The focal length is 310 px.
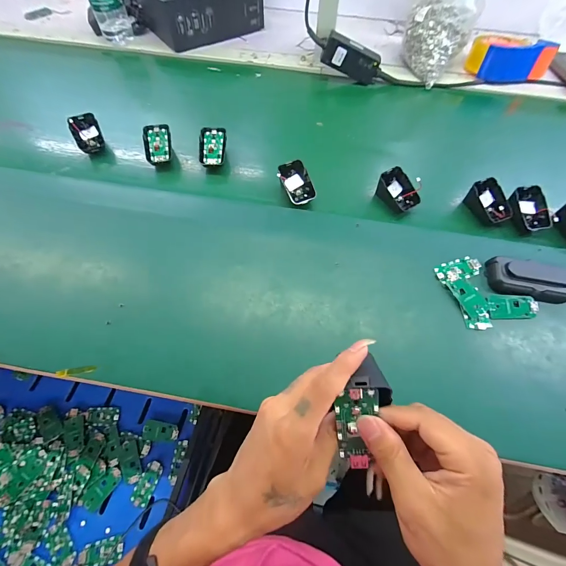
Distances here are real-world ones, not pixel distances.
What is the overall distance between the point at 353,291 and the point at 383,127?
23.29 inches

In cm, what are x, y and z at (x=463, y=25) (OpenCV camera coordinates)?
(36.6, -52.3, 62.3)

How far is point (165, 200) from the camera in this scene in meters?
0.487

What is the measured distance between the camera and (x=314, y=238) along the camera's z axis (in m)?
0.448

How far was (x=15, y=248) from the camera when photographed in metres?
0.440

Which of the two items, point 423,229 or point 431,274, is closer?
point 431,274

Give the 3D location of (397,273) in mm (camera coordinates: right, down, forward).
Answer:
(160, -14, 428)

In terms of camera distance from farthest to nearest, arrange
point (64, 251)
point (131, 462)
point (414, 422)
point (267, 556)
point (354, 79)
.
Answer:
point (354, 79) → point (131, 462) → point (64, 251) → point (267, 556) → point (414, 422)

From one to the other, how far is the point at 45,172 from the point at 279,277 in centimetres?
43.7

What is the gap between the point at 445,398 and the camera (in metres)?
0.379

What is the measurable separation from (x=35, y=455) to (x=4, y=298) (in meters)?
0.297

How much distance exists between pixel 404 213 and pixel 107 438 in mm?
627

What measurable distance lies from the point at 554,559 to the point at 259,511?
853 millimetres

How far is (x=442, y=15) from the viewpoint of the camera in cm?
61.3

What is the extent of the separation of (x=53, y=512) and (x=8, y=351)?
0.306 m

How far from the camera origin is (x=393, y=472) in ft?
0.671

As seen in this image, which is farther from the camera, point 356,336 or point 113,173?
point 113,173

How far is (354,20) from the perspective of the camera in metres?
0.848

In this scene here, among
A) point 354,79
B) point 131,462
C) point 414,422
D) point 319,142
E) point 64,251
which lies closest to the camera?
point 414,422

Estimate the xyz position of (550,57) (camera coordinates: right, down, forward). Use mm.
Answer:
(541, -457, 622)

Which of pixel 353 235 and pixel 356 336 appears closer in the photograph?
pixel 356 336

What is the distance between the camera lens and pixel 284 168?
480mm

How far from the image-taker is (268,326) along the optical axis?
397 millimetres
